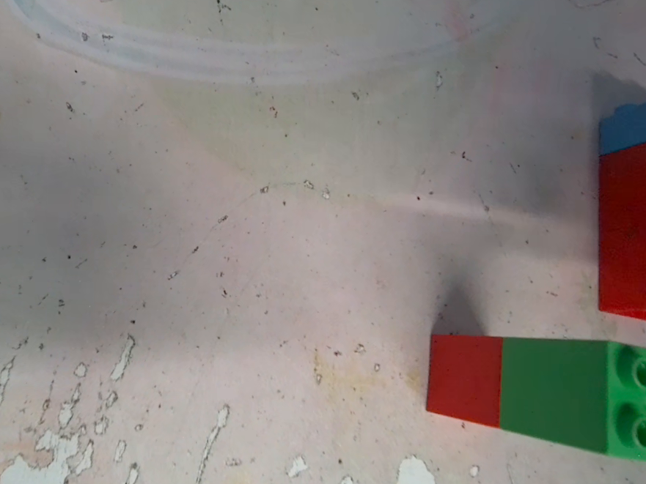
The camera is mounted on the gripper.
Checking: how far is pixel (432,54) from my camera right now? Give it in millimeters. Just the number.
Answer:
265
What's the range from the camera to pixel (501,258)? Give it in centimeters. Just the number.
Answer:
26.6
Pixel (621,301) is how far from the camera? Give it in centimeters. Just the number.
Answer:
28.1
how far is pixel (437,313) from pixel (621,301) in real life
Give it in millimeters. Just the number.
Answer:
95
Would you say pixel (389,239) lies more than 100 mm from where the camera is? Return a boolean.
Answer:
True
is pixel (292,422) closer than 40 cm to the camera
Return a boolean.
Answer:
True
